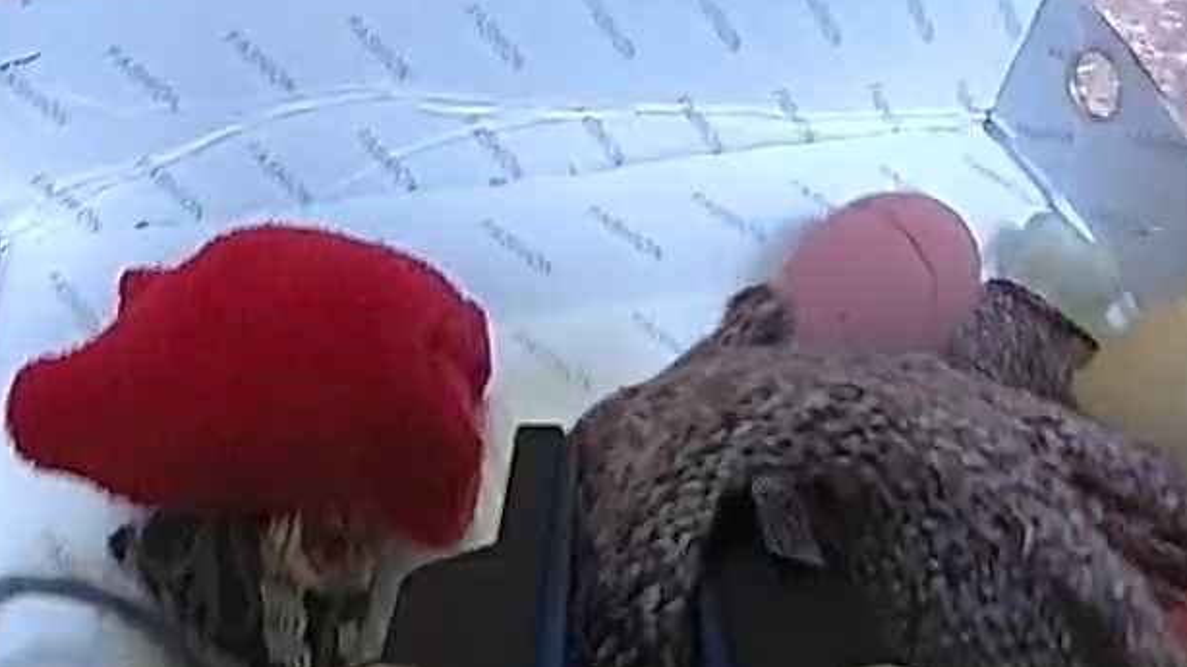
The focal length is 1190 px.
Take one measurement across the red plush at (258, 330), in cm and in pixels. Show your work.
Actual span ≈ 4.7 cm
Edge pixels: (232, 515), (273, 226)
Apparent span = √((273 − 232)² + (515 − 226)²) = 292 px
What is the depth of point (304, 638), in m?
0.183
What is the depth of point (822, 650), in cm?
8.1
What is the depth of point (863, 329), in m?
0.244
